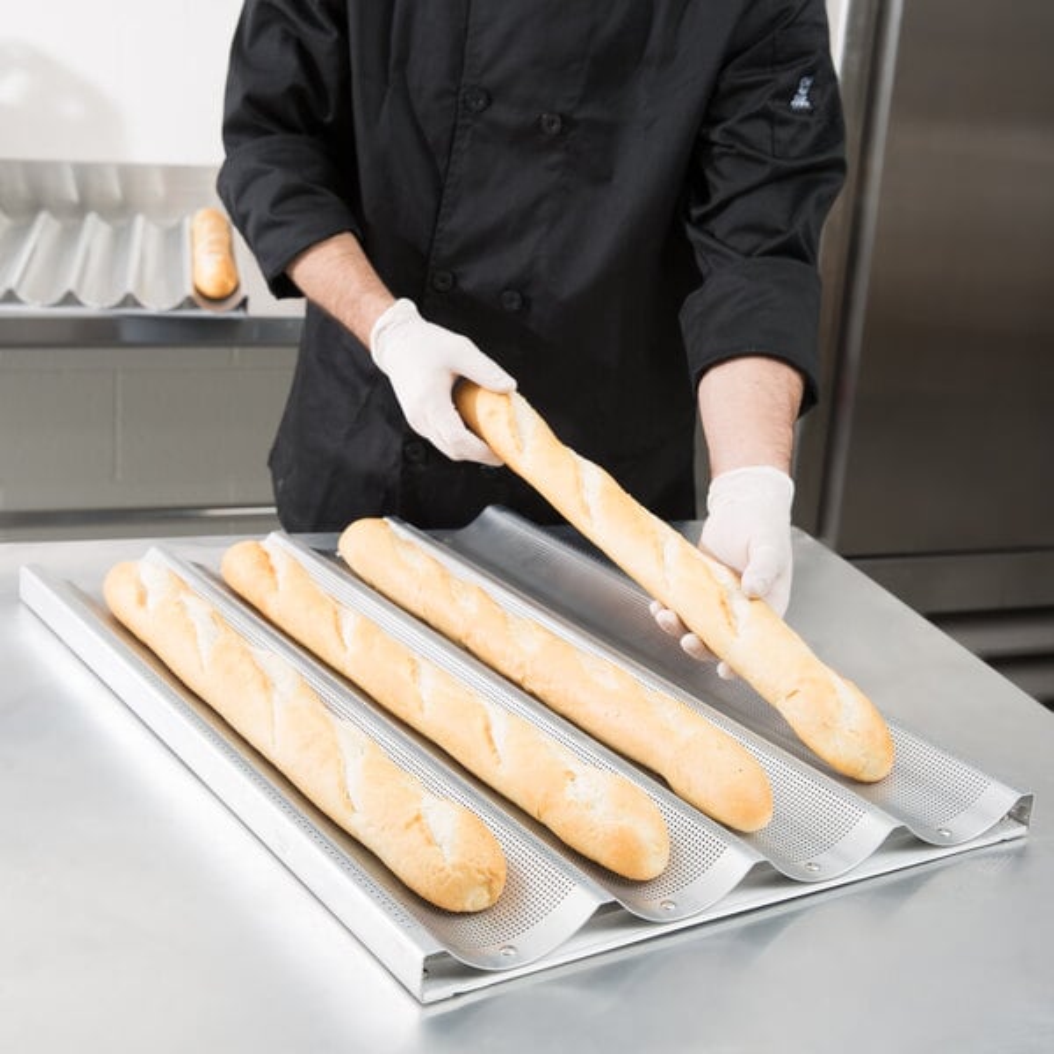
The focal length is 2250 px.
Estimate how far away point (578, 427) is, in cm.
235.8
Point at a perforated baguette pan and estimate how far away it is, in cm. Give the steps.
Position in the image: (541, 872)
Edge pixels: (28, 605), (1019, 837)
Apparent span = sqrt((1019 - 28)**2 + (837 - 605)**2) = 1018 px
Real span ~ 70.7 cm
Depth = focal length * real span / apparent span = 2250 * 70.7 / 1018 = 156.3 cm
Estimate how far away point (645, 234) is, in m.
2.280
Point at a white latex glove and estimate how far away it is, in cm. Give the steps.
Position in the image: (743, 543)
Edge pixels: (701, 657), (772, 468)
Apparent span = sqrt((772 - 701)**2 + (657 - 468)**2) = 202 px
Real span ~ 17.6 cm
Depth = focal length * real span / apparent span = 2250 * 17.6 / 202 = 196.0 cm
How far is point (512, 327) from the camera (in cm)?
230.2
